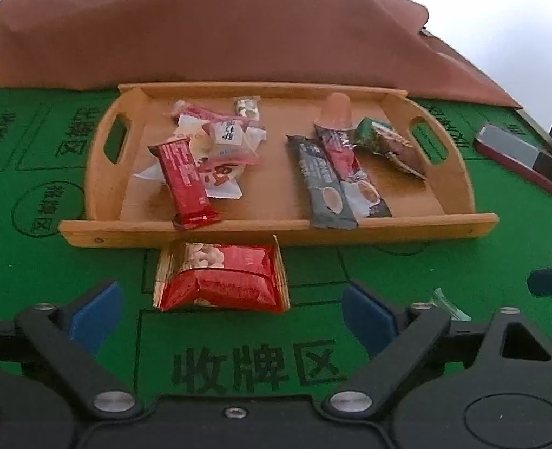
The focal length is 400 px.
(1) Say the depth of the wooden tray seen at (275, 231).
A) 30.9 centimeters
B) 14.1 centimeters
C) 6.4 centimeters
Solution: A
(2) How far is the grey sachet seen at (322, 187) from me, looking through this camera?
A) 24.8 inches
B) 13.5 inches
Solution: B
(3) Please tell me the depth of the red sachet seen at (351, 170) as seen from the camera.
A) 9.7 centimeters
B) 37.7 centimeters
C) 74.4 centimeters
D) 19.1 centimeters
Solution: B
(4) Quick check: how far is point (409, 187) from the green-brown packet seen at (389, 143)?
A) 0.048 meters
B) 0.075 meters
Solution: A
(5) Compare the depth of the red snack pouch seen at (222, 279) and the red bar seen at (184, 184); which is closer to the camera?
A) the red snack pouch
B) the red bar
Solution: A
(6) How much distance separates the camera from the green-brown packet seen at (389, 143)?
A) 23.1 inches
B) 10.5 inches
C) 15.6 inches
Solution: C
